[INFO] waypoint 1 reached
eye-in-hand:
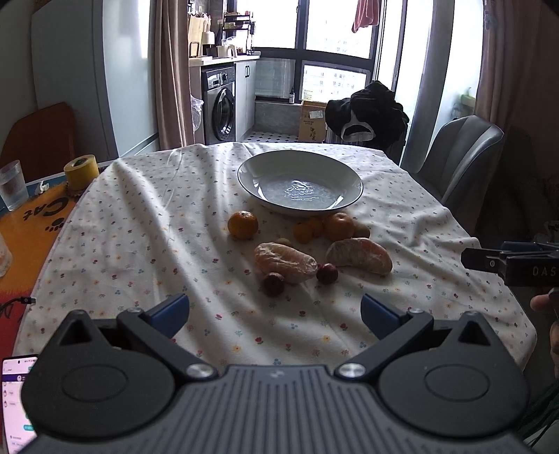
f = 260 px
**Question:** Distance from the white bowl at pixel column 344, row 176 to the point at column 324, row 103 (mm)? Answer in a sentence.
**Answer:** A straight line from the point at column 324, row 103 to the white bowl at pixel column 344, row 176 would be 2397 mm long.

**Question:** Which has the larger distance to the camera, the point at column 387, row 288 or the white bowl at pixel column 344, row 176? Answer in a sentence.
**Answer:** Of the point at column 387, row 288 and the white bowl at pixel column 344, row 176, the one sitting further away is the white bowl at pixel column 344, row 176.

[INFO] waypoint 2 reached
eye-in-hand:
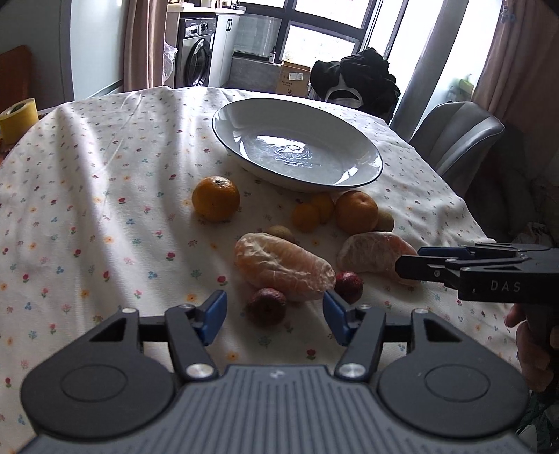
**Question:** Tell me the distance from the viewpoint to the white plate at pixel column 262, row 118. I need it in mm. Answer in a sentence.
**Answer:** The estimated depth of the white plate at pixel column 262, row 118 from the camera is 335 mm.

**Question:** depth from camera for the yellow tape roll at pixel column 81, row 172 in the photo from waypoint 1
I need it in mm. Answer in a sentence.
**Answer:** The depth at the yellow tape roll at pixel column 81, row 172 in the photo from waypoint 1 is 426 mm.

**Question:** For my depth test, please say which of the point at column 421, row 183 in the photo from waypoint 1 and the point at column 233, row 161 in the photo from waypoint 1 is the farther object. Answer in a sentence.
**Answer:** In terms of distance to the camera, between the point at column 421, row 183 in the photo from waypoint 1 and the point at column 233, row 161 in the photo from waypoint 1 the larger belongs to the point at column 421, row 183 in the photo from waypoint 1.

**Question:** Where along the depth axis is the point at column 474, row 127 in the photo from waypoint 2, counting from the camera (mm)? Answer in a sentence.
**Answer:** In camera coordinates, the point at column 474, row 127 in the photo from waypoint 2 has a depth of 806 mm.

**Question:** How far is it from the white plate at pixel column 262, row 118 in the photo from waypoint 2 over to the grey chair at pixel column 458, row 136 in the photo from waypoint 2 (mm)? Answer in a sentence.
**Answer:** A straight line from the white plate at pixel column 262, row 118 in the photo from waypoint 2 to the grey chair at pixel column 458, row 136 in the photo from waypoint 2 would be 1034 mm long.

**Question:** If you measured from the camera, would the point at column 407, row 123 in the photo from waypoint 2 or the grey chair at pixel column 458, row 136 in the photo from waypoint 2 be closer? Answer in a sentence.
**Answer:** When the point at column 407, row 123 in the photo from waypoint 2 and the grey chair at pixel column 458, row 136 in the photo from waypoint 2 are compared by distance to the camera, the closer is the grey chair at pixel column 458, row 136 in the photo from waypoint 2.

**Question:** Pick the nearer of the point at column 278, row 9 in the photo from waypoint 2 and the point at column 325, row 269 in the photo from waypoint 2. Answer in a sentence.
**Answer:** Out of the point at column 278, row 9 in the photo from waypoint 2 and the point at column 325, row 269 in the photo from waypoint 2, closest to the camera is the point at column 325, row 269 in the photo from waypoint 2.

